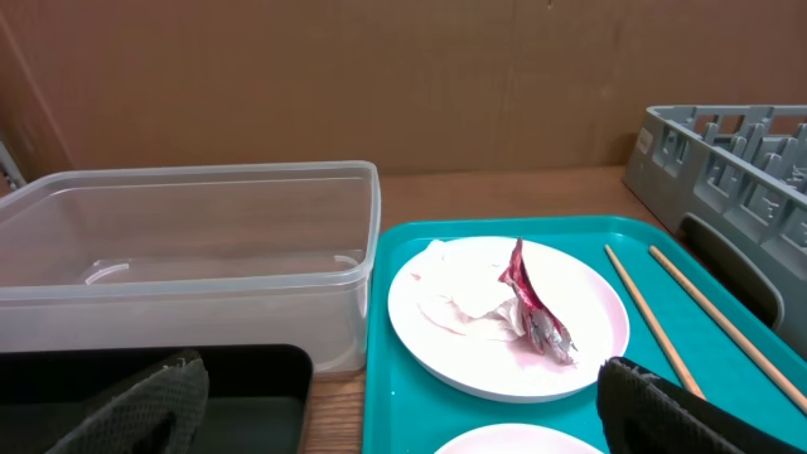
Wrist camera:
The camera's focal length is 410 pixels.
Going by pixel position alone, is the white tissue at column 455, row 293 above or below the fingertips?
above
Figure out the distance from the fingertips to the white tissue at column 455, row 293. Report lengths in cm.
27.4 cm
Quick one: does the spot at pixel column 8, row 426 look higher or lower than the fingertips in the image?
lower
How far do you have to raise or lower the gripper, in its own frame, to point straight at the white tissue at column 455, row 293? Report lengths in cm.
13.9 cm down
